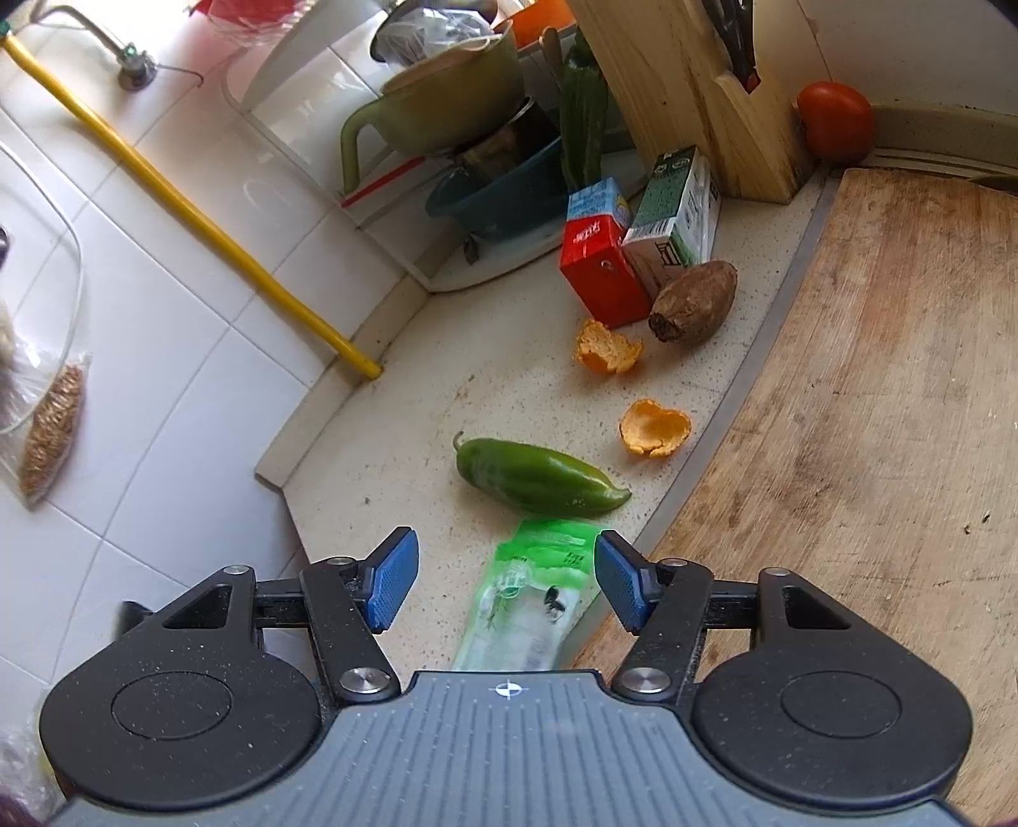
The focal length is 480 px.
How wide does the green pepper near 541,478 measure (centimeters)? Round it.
It's about 4 centimeters across.
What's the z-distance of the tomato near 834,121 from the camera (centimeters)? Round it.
Around 23 centimeters.
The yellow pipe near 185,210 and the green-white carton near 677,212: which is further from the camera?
The yellow pipe is more distant.
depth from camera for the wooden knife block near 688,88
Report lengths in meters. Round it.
The camera is 0.26 meters from the wooden knife block near 688,88.
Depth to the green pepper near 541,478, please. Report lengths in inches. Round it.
Looks like 10 inches.
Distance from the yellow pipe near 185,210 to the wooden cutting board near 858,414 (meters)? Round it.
Best guess: 0.60 meters.
